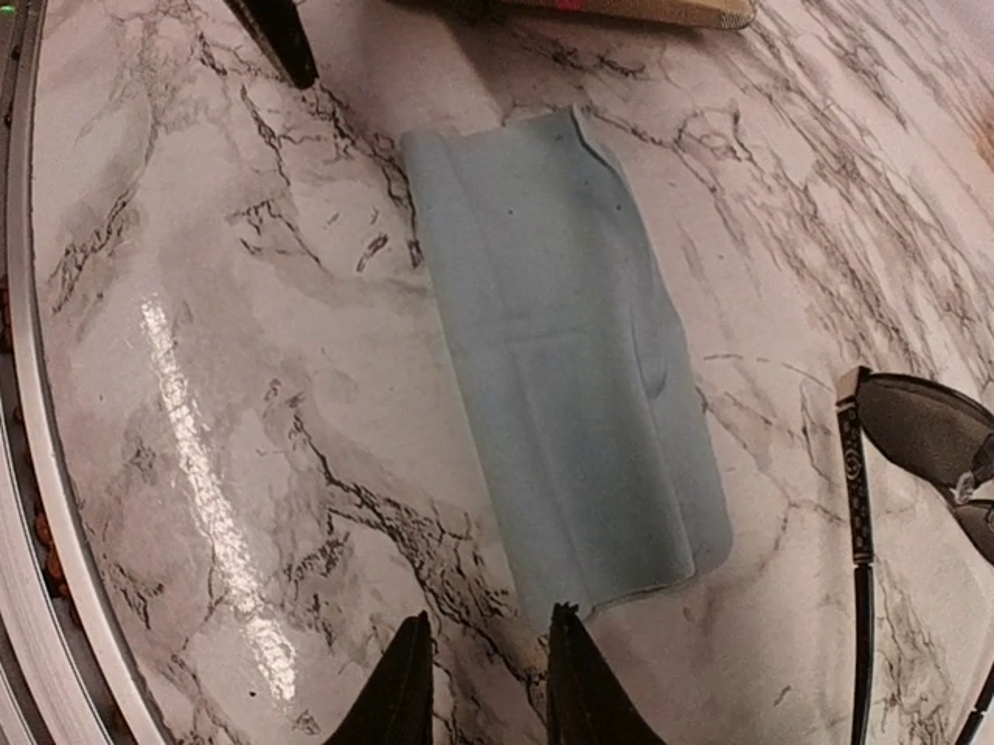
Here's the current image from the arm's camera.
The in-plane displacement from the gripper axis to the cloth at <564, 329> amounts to 2.0 centimetres to the right and 3.6 centimetres up.
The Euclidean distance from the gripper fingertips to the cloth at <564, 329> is 8.0 centimetres.
